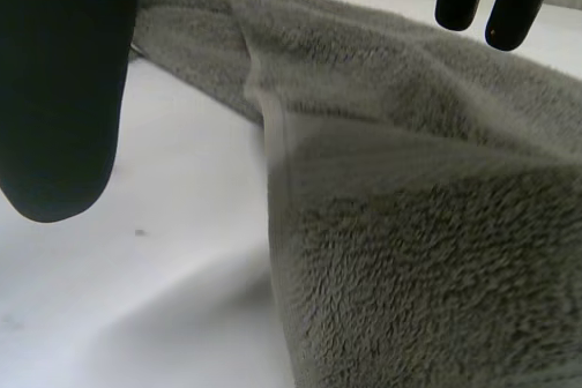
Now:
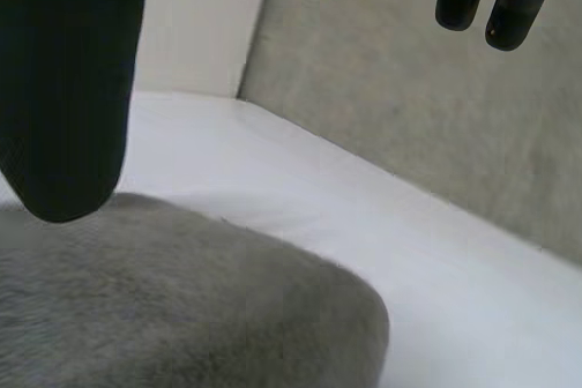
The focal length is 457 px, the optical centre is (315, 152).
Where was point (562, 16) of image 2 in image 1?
out of view
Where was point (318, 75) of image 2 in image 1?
out of view
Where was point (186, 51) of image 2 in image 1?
out of view
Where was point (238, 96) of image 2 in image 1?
out of view
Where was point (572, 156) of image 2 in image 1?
out of view
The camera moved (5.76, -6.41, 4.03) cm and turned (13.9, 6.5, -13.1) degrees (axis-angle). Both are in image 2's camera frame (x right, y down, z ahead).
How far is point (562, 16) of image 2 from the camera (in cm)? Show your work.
In image 1: out of view, so can't triangulate
Depth by eye ~ 59.4 cm
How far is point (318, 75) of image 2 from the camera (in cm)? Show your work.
In image 1: out of view, so can't triangulate
Depth by eye ~ 84.7 cm
